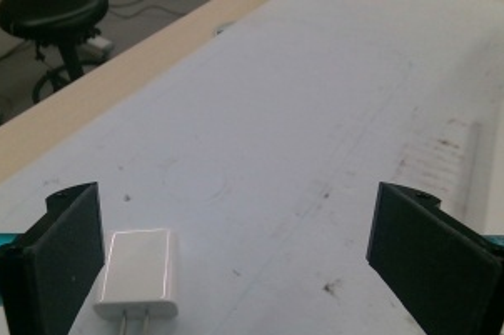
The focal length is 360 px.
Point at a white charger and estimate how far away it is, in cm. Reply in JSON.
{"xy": [136, 290], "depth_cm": 19.9}
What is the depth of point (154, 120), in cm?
32.9
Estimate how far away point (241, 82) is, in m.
0.361
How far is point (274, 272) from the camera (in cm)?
23.4
